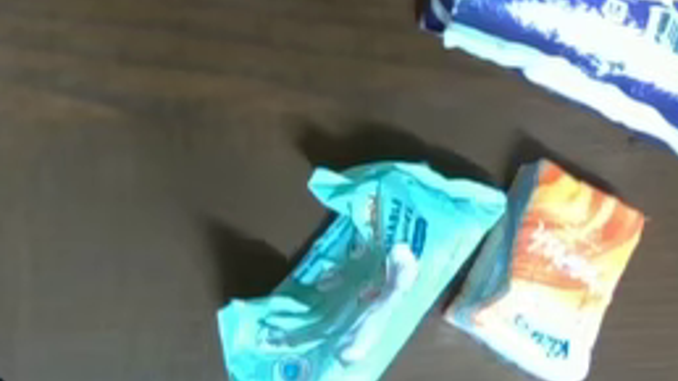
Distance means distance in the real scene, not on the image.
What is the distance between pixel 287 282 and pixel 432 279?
0.056 meters

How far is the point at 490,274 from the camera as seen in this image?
0.324 metres

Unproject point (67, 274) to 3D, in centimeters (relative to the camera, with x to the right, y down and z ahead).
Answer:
(-10.0, 3.1, 33.1)

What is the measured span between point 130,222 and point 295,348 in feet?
0.283

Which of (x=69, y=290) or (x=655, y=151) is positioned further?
(x=655, y=151)

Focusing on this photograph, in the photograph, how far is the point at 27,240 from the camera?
0.332 m

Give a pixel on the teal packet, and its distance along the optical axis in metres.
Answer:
[348,303], 0.305 metres

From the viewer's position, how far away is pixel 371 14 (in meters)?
0.366

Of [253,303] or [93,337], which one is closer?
[253,303]

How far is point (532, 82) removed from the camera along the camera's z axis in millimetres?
369

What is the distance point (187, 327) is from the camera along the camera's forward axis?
13.11 inches

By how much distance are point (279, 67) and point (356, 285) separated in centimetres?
10.2

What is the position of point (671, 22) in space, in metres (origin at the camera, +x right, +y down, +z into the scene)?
(0.129, -0.065, 0.317)

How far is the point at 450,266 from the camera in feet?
1.034

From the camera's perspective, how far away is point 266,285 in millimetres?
339

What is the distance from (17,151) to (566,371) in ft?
0.737

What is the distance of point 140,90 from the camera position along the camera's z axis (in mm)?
348

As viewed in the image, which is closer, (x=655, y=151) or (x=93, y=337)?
(x=93, y=337)
